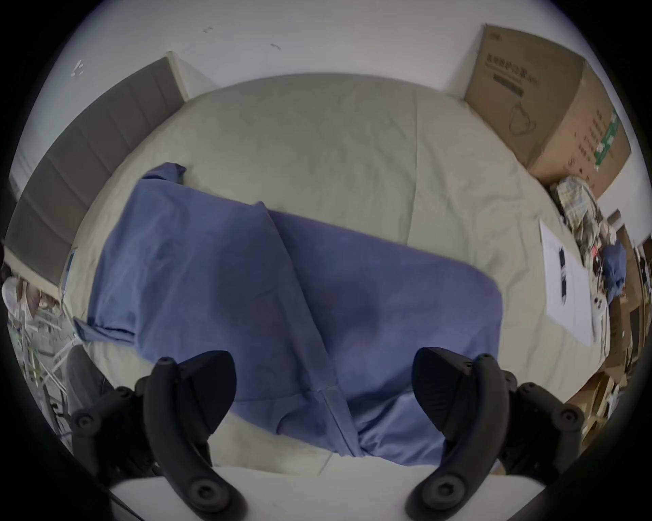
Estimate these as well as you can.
Depth to the point at (199,200), please. (in cm) A rough figure will do.

24 cm

How far does the point at (174,156) lie from the point of view of this shot in cm? A rough figure will do.

33 cm

Give an estimate of the distance between the point at (495,258) and the point at (425,249). (in cm) A rough figure will do.

12 cm

